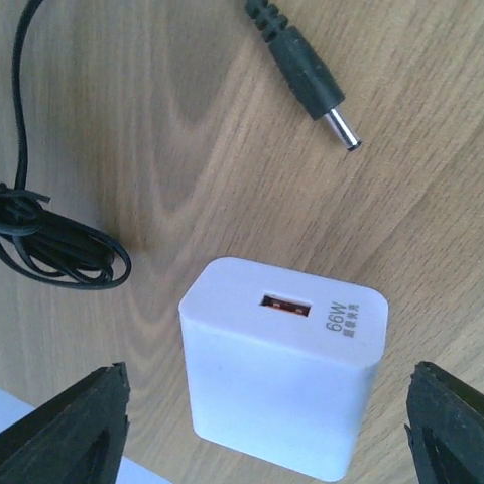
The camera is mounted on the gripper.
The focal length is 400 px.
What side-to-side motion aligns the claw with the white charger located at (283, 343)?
right: 0.4 cm

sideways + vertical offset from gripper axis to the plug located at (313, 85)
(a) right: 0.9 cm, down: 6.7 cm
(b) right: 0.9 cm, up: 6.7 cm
(b) right: 0.9 cm, up: 6.7 cm

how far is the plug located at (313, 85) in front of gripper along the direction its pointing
1.4 cm

